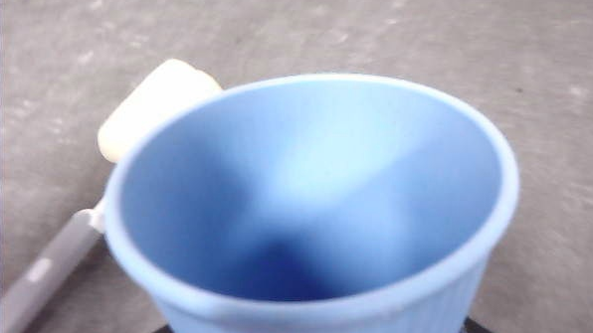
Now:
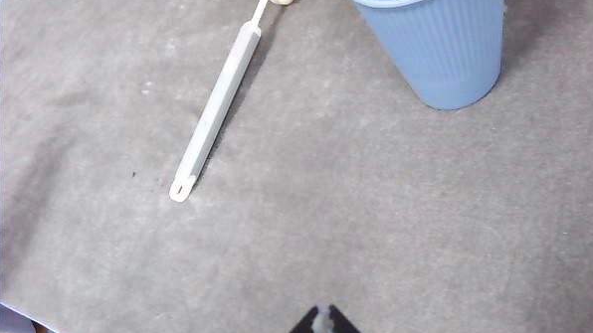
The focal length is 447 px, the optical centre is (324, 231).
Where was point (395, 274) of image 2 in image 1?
out of view
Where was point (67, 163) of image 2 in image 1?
out of view
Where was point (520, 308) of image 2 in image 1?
out of view
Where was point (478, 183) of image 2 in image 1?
out of view
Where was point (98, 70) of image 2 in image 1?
out of view
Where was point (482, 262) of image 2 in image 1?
out of view
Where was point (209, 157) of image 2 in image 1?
out of view
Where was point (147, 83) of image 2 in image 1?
out of view
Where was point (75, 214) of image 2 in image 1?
out of view
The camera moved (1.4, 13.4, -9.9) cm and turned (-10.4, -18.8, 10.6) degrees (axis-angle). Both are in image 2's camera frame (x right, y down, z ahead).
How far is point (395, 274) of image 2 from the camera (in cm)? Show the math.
Match in image 1: out of view, so can't triangulate
Depth by eye ≈ 27.6 cm
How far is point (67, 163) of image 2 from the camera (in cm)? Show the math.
Match in image 1: out of view, so can't triangulate
Depth by eye ≈ 47.1 cm
